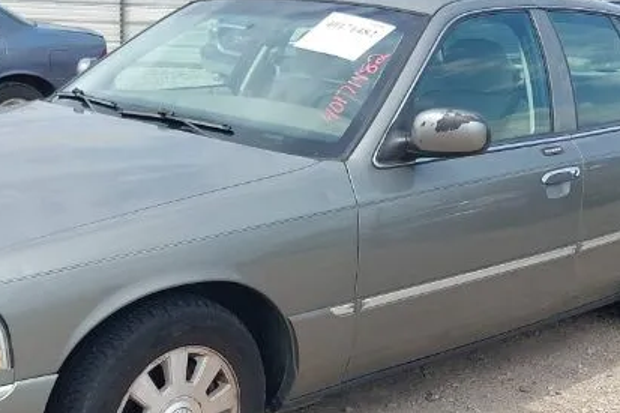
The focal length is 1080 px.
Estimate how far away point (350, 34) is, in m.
3.920
